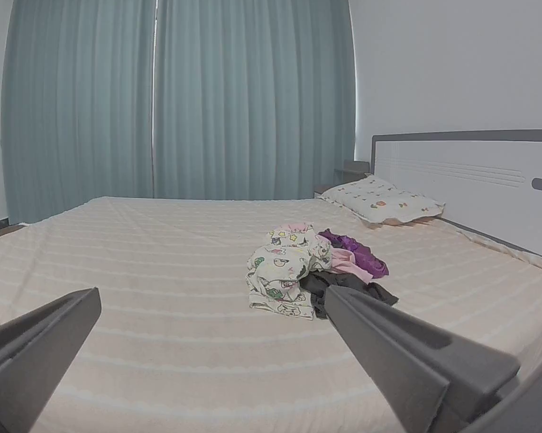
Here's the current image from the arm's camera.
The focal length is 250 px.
Pick the nearer of the spot at <388, 190> and the spot at <278, 156>. Reply in plain English.
Comparing the spot at <388, 190> with the spot at <278, 156>, the nearer to the camera is the spot at <388, 190>.

The spot at <163, 397> nearer to the lens than the spot at <8, 130>?
Yep.

Give me the depth of the spot at <307, 101>. I need it in metres. Reply in plain English.
The estimated depth of the spot at <307, 101> from the camera is 1.9 meters.

From the camera, how far is the spot at <362, 104> (metres)? Reply in plain English.
From the lens, the spot at <362, 104> is about 1.9 meters away.

Let me know the depth of the spot at <5, 35>. I need it in metres. Reply in plain English.
The z-distance from the camera to the spot at <5, 35> is 1.0 meters.

dist the spot at <362, 104> to the spot at <388, 190> (metres)? Reply in plain English.
Measured in 3D, the distance from the spot at <362, 104> to the spot at <388, 190> is 0.9 meters.

